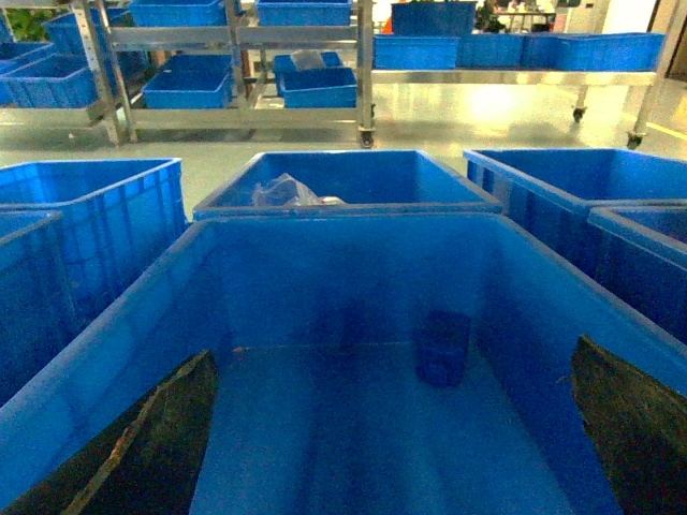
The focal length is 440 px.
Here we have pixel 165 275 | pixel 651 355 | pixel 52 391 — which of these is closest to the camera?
pixel 52 391

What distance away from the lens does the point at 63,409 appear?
20.5cm

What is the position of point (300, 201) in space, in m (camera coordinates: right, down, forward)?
(-0.081, -0.103, 0.667)

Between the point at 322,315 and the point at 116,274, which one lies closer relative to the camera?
the point at 322,315

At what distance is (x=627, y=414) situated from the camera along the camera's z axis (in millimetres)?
82

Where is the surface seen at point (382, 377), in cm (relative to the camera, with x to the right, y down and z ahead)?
(3.1, 11.4, 45.4)

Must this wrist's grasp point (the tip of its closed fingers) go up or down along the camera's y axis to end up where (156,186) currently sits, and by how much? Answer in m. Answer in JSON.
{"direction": "up", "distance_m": 0.168}

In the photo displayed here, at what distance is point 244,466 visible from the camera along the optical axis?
35.6cm

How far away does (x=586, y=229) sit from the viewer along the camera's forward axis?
0.47m

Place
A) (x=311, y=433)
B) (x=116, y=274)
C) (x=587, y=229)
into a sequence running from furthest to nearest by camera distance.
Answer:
(x=116, y=274), (x=587, y=229), (x=311, y=433)

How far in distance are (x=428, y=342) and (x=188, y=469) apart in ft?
1.19

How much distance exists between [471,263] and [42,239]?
0.45 meters

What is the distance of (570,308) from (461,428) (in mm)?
151

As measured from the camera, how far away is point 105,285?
0.59 meters

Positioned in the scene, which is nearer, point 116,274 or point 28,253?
point 28,253

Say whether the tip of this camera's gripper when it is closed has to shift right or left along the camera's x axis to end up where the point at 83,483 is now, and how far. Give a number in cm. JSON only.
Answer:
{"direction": "left", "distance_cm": 4.8}

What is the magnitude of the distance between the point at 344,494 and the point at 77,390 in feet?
0.69

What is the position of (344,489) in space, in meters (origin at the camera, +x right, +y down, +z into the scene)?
(-0.007, 0.174, 0.339)

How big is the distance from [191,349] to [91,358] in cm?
15.2

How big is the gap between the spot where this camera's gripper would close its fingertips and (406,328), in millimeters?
403

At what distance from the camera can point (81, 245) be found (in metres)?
0.54

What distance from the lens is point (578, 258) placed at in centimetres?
49.6

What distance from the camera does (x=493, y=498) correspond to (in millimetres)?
322

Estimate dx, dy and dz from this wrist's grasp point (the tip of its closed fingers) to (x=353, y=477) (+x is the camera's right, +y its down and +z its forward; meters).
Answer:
(-0.008, 0.146, 0.247)

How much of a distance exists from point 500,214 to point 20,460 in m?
0.44

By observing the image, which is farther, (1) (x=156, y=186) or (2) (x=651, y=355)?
(1) (x=156, y=186)

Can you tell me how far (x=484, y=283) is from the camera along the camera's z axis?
1.518ft
